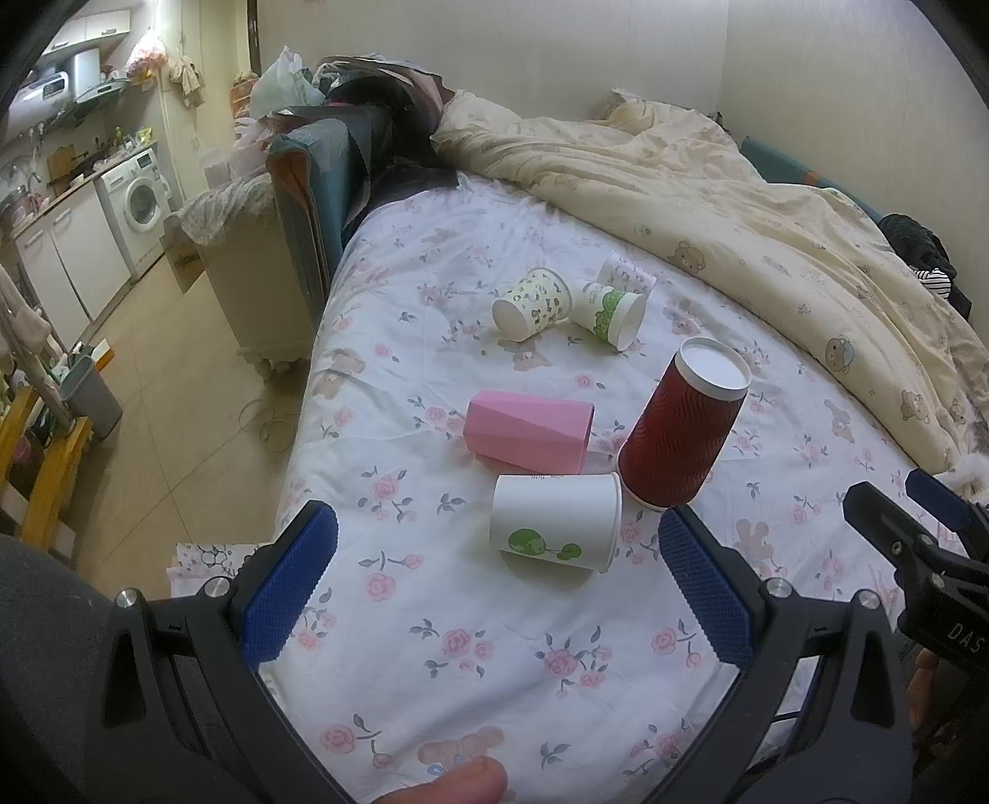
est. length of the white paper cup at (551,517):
82 millimetres
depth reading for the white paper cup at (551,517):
230 millimetres
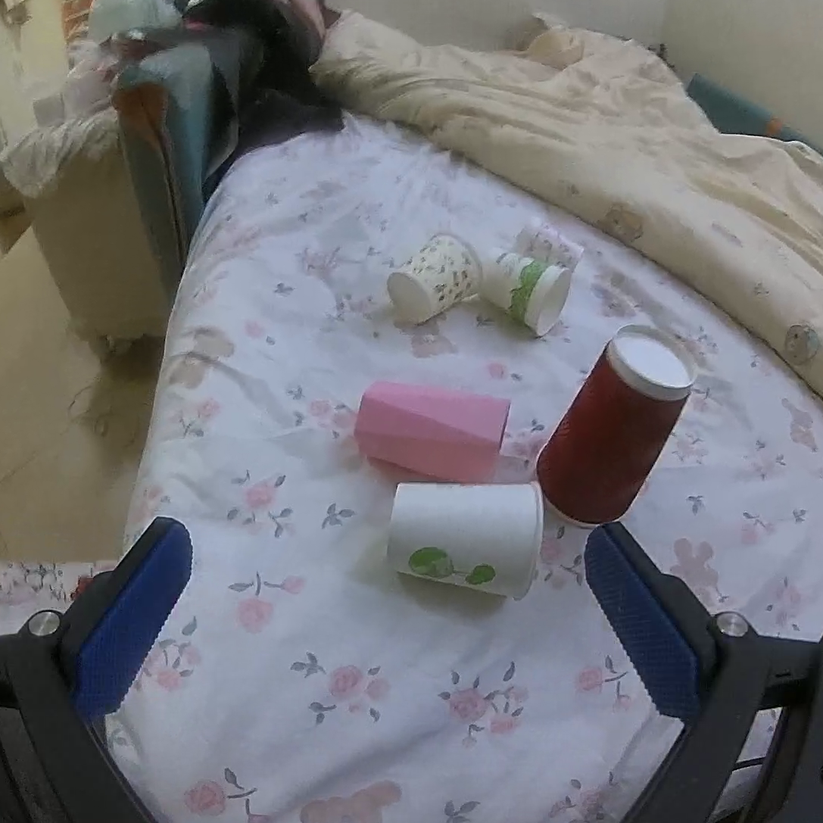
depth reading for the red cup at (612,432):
258 millimetres
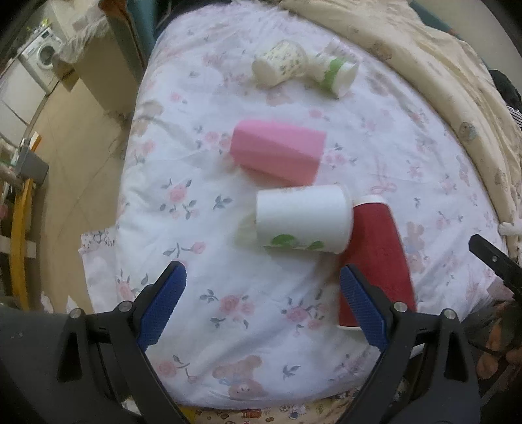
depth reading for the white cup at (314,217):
166 millimetres
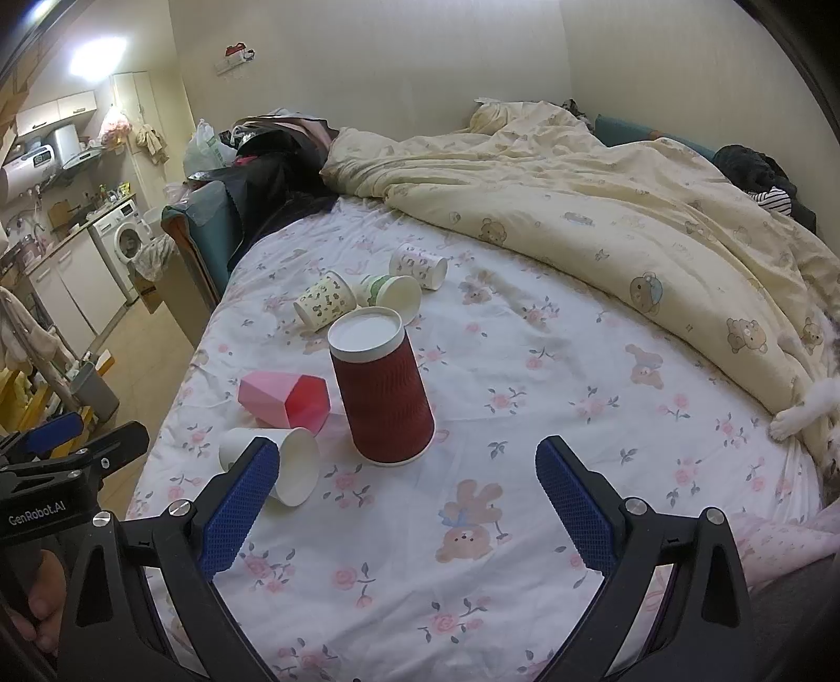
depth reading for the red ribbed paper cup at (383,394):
250 millimetres
